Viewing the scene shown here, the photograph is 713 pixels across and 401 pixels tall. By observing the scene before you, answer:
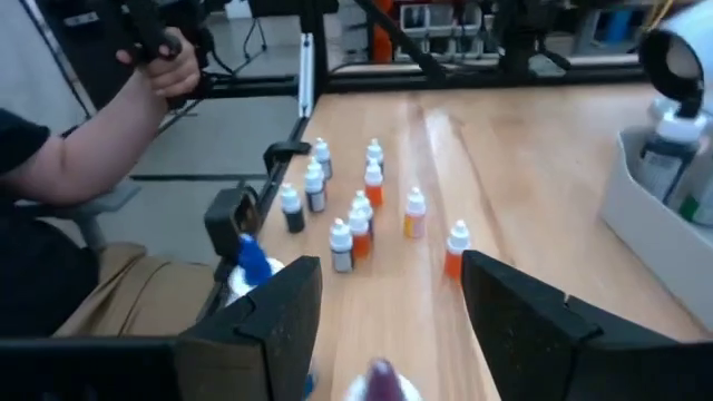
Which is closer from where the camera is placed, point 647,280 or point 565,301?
point 565,301

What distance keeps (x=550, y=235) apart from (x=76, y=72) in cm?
262.2

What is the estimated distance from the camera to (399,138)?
0.509m

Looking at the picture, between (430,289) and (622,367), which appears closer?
(622,367)

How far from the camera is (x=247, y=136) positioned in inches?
96.51

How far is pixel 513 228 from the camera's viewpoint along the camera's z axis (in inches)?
13.39

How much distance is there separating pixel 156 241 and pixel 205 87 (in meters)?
1.192

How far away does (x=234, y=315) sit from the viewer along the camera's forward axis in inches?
2.59

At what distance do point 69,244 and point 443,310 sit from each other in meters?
0.620

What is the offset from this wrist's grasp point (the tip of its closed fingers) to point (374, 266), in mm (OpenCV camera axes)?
(4, 37, 202)

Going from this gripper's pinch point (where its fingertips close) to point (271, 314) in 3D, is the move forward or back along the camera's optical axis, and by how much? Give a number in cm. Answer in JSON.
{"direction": "back", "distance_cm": 4.3}

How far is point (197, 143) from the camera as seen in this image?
244.6 centimetres

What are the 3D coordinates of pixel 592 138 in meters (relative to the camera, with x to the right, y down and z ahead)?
(0.309, -0.084, 0.473)

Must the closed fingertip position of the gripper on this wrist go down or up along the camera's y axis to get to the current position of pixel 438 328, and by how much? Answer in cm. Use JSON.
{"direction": "down", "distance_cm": 7.2}

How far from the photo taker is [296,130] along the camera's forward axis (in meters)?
0.553

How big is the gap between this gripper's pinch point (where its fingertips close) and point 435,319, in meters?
0.176

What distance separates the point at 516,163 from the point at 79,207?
75.3cm

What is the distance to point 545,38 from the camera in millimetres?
616

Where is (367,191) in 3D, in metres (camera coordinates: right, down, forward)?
(0.010, -0.011, 0.376)

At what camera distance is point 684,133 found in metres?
0.280

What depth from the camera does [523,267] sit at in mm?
299

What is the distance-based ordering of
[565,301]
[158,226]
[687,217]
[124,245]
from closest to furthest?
1. [565,301]
2. [687,217]
3. [124,245]
4. [158,226]

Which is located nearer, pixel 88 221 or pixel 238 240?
pixel 238 240

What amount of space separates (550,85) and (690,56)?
209 mm

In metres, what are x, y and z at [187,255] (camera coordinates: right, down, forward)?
(-0.721, 0.227, 1.525)

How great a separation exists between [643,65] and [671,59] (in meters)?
0.042

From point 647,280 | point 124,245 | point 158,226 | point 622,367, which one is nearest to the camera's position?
point 622,367
